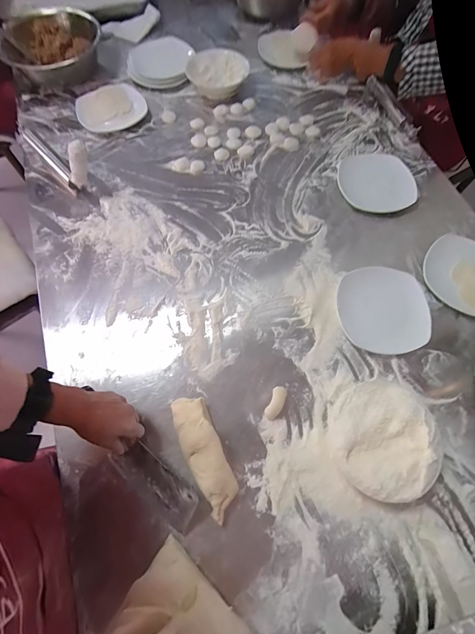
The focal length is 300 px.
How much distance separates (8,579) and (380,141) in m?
1.094

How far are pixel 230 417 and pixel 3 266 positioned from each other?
2.468 ft

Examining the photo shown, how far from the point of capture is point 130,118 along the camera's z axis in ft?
2.661

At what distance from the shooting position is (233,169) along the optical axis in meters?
0.768

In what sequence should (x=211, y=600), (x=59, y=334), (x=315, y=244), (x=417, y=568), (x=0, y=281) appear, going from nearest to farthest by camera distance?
(x=211, y=600)
(x=417, y=568)
(x=59, y=334)
(x=315, y=244)
(x=0, y=281)

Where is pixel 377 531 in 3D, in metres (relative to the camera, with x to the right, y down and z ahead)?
(0.223, 0.342, 0.479)

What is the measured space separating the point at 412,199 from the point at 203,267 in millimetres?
525

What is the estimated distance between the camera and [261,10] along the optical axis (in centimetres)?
102.8

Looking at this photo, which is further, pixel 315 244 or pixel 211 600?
pixel 315 244

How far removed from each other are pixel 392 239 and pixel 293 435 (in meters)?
0.495

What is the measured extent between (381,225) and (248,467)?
1.988 ft

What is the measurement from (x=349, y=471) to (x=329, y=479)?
65mm

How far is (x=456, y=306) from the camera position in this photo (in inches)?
24.64

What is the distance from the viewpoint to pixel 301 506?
1.597 ft

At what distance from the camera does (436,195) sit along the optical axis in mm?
758

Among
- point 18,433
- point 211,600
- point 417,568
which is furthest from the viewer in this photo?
point 417,568

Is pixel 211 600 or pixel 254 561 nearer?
pixel 211 600

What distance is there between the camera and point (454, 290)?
2.113 ft

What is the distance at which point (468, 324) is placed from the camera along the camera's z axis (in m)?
0.614

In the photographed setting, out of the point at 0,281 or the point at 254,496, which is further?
the point at 0,281

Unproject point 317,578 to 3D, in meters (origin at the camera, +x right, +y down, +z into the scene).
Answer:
(0.122, 0.397, 0.457)

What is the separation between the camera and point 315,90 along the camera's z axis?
90.7 centimetres

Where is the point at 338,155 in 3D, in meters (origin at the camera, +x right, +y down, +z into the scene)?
(0.266, -0.425, 0.793)
